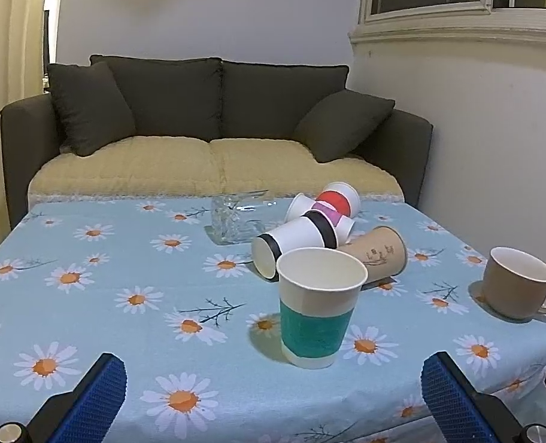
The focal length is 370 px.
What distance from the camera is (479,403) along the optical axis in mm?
77

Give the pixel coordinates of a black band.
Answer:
[272,246]

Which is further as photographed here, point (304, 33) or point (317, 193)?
point (304, 33)

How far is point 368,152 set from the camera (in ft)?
4.207

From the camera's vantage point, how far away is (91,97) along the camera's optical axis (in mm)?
1046

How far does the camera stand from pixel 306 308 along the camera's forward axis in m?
0.276

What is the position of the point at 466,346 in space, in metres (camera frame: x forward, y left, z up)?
(0.344, -0.209, -0.131)

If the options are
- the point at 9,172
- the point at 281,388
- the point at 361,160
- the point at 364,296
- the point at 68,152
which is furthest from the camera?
the point at 361,160

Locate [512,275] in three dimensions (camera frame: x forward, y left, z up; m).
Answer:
(0.375, -0.288, -0.059)

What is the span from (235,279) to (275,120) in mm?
1118

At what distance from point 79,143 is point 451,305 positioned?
107.3 cm

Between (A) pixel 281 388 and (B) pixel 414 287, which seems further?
(B) pixel 414 287

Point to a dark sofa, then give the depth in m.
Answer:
[214,123], 1.434 m

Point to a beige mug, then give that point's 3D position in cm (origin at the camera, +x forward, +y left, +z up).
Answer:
(517, 284), at (37.2, -29.6, -7.0)

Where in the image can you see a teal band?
[318, 311]

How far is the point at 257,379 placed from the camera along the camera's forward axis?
289 millimetres

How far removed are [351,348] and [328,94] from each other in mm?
1285

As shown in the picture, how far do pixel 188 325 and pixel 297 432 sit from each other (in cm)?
14.9

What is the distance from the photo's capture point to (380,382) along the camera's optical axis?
29.3 cm

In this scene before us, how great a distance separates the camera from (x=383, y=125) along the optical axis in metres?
1.207

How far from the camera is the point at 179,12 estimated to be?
1386 millimetres
